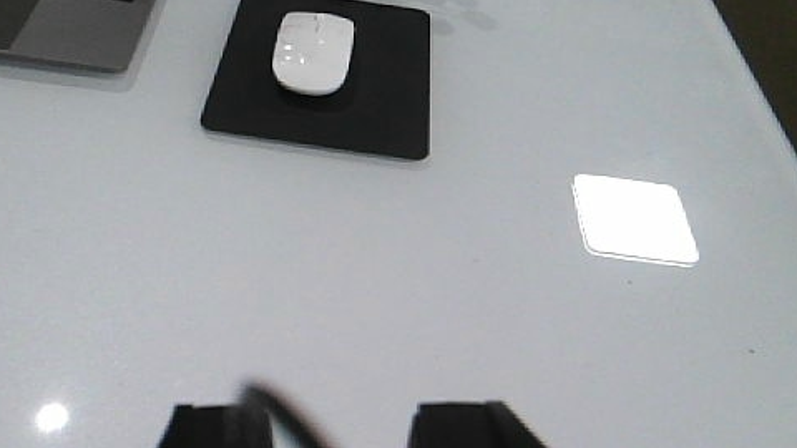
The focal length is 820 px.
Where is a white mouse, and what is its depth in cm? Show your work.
Pixel: (314, 40)
Endpoints: (276, 46), (350, 60)
Size in pixels = √((350 − 276)² + (60 − 46)²) = 75 px
Physical size ≈ 5.7 cm
Depth = focal length × physical size / size in pixels = 820 × 5.7 / 75 = 62.3 cm
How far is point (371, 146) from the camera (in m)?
0.577
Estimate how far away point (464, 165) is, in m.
0.579
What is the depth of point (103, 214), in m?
0.505
